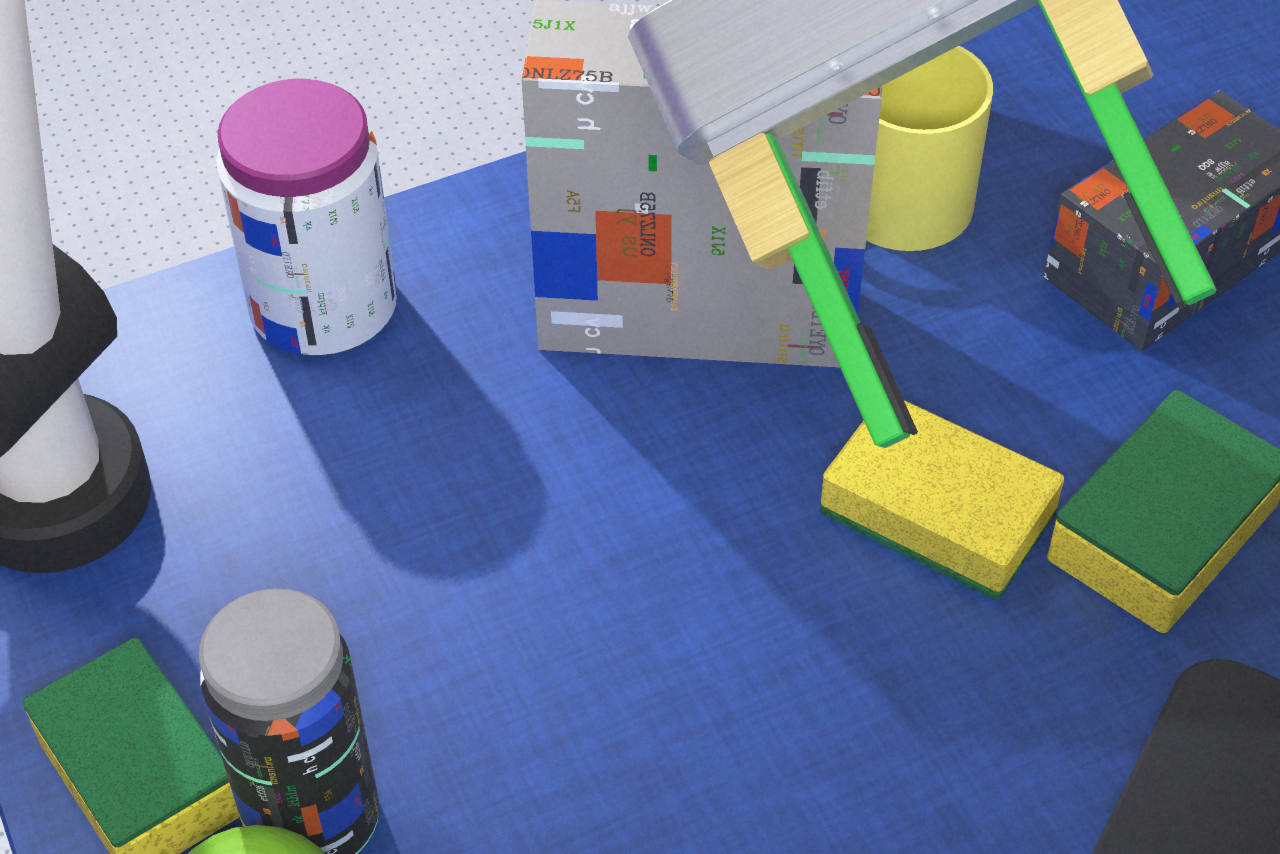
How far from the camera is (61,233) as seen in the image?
7.073ft

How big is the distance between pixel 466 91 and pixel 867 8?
1.684 m

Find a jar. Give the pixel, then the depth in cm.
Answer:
[307,215], 104.5 cm

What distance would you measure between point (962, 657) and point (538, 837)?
0.220 metres

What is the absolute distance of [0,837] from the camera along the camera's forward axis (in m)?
1.719

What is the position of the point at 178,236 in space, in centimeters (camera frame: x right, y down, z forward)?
(-46.9, -19.4, 215.2)

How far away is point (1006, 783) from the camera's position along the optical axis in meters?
0.964

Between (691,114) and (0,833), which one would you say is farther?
(0,833)

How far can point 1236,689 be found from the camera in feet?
3.228

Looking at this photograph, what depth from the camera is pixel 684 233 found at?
1.055 meters

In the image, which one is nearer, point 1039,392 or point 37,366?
point 37,366

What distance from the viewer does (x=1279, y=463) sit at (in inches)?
40.67

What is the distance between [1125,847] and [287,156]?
51.1 centimetres

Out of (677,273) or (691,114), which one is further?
(677,273)

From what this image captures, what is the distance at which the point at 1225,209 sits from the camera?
3.629ft

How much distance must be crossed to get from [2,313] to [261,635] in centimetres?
19.4

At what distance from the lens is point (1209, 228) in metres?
1.097

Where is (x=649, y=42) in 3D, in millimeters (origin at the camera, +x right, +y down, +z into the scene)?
(3, -121, 666)
